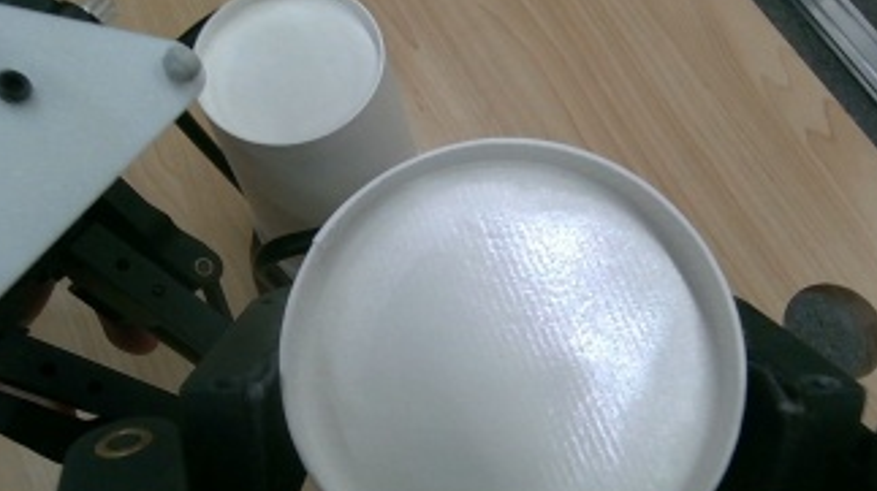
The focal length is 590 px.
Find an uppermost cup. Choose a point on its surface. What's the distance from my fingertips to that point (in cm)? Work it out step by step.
Where the fingertips would meet: pixel (490, 326), depth ~ 11.2 cm
Uppermost cup: pixel (517, 362), depth ~ 7.4 cm
Ahead = object depth - fingertip depth = 7.4 - 11.2 = -3.8 cm
Right of the fingertips ~ 0.0 cm
Down from the fingertips ~ 0.2 cm
Distance = sqrt(ahead**2 + right**2 + down**2) = sqrt((-3.8)**2 + 0.0**2 + 0.2**2) = 3.8 cm
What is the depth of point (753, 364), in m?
0.076
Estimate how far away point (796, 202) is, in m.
0.309
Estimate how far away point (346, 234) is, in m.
0.079
